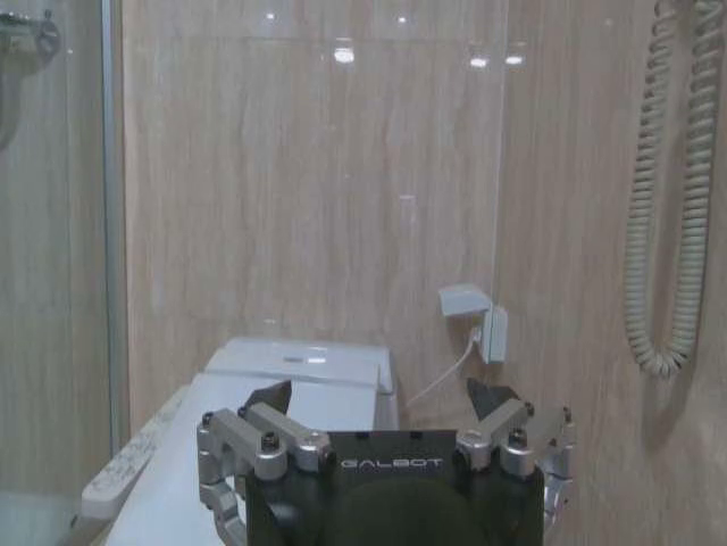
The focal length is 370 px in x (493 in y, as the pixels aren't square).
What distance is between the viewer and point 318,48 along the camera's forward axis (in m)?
1.005

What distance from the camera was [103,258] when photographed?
1.050 meters

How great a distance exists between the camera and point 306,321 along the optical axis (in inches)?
41.28

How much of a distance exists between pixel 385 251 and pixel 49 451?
39.87 inches

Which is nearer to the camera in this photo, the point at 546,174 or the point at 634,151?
the point at 634,151

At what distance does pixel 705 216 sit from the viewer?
1.078 feet

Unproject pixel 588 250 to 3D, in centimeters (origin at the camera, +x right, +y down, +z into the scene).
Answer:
(31.6, -3.0, 52.6)

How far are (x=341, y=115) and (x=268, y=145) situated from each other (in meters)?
0.209

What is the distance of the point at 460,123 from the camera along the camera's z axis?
977 millimetres

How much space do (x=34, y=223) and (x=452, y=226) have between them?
3.670 ft

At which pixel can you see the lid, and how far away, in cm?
(342, 405), 69.1 cm

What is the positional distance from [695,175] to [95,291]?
1.284 meters

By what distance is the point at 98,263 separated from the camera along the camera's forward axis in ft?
3.420

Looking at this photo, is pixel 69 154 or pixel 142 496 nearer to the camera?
pixel 142 496

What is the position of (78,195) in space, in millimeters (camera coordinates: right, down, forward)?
(-776, -169, 994)

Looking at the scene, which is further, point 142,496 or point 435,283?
point 435,283

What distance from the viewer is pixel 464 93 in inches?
38.40

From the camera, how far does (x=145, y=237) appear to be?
1.073 metres
